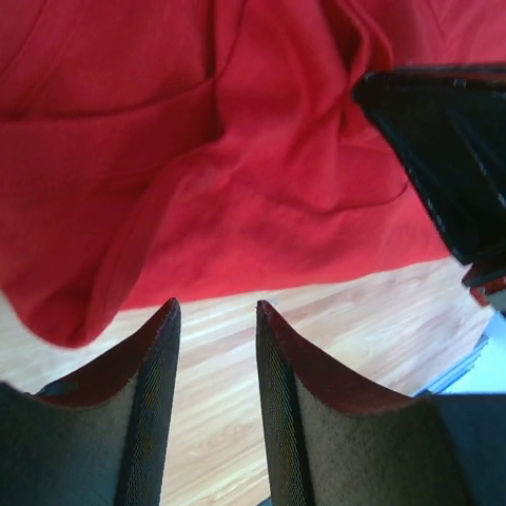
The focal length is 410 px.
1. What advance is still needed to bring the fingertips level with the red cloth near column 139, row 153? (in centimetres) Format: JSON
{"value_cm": 4.3}
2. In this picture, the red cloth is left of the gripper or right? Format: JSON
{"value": "left"}
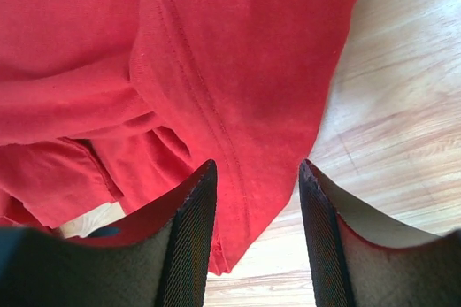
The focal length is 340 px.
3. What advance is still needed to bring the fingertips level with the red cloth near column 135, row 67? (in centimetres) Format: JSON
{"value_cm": 4.8}
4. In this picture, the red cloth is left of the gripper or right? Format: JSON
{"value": "left"}
